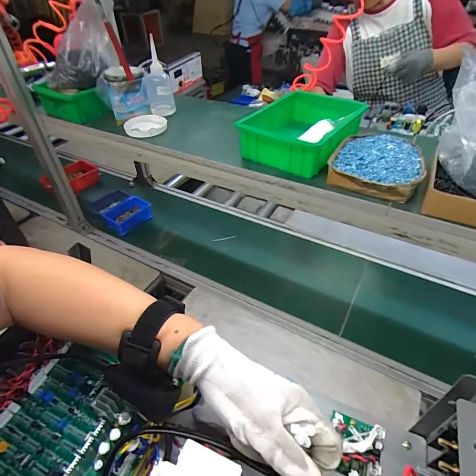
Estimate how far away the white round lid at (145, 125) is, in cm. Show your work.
Endpoints: (123, 128), (167, 121)
Physical size ≈ 11.2 cm
Apparent size = √((167 − 123)² + (128 − 121)²) = 45 px
Focal length ≈ 320 px
Distance = focal length × physical size ÷ apparent size = 320 × 11.2 ÷ 45 = 79.6 cm
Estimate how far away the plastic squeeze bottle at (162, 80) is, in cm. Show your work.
Endpoints: (149, 34), (167, 116)
Physical size ≈ 21.5 cm
Apparent size = √((167 − 149)² + (116 − 34)²) = 84 px
Distance = focal length × physical size ÷ apparent size = 320 × 21.5 ÷ 84 = 81.9 cm
